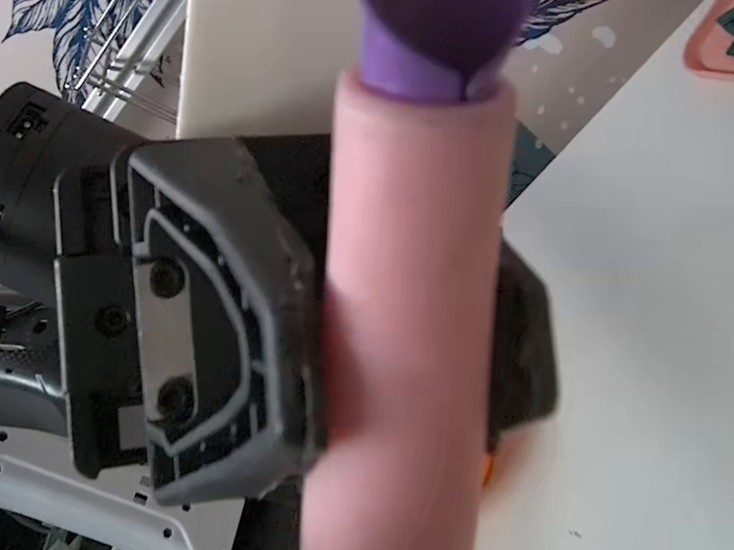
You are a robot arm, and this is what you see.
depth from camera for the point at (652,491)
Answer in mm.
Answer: 400 mm, roughly.
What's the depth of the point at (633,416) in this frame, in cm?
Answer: The depth is 43.3 cm.
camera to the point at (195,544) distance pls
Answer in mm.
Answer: Around 419 mm.
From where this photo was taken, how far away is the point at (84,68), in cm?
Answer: About 61.2 cm.
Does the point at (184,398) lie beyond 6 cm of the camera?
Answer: Yes.
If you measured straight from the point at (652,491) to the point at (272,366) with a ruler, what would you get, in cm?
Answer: Roughly 38.1 cm in a straight line.
